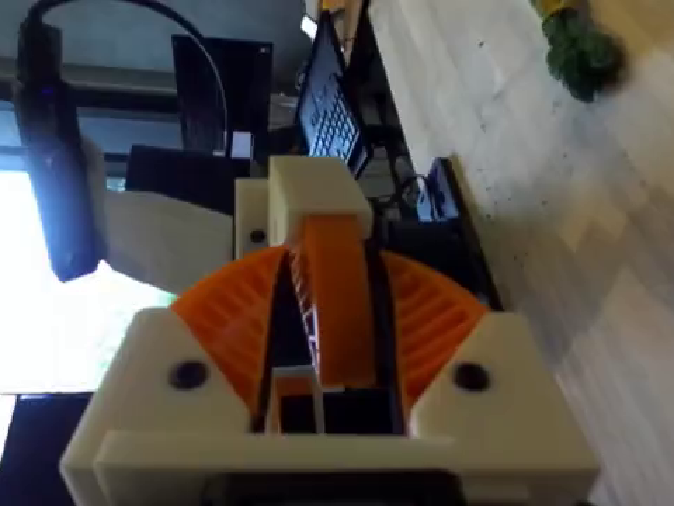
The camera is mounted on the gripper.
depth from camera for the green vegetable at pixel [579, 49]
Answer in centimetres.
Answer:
27.9
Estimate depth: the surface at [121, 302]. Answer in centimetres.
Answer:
273.3
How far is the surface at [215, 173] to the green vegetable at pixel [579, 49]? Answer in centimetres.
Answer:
22.7
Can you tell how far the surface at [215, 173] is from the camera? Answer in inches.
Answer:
13.4
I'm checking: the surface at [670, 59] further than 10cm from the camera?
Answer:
Yes
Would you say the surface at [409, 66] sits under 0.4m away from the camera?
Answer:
No
